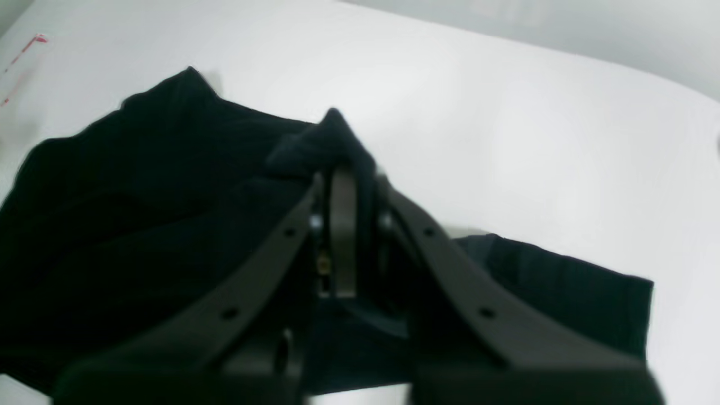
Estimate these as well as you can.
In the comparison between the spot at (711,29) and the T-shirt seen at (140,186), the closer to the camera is the T-shirt seen at (140,186).
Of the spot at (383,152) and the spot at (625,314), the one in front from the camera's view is the spot at (625,314).
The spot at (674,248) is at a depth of 29.5 cm.
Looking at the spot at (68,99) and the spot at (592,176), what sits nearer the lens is the spot at (592,176).
